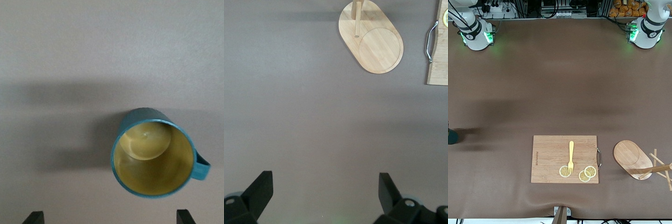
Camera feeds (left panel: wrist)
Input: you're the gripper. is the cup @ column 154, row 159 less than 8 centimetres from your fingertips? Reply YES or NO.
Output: NO
